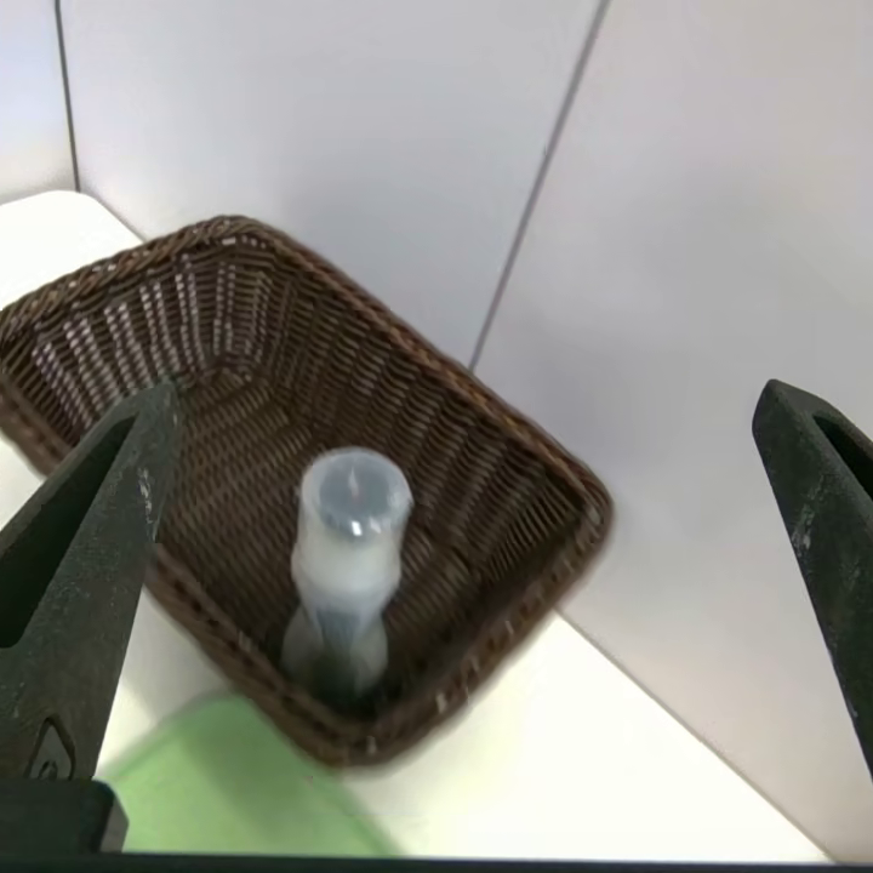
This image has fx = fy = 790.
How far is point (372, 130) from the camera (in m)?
0.399
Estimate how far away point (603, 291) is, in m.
0.346
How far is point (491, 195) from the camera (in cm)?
36.6
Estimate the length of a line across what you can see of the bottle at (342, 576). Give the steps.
True size ≈ 4.3 cm
Opposite edges: (292, 569), (398, 584)
Apparent size = √((398 - 292)² + (584 - 569)²) = 107 px
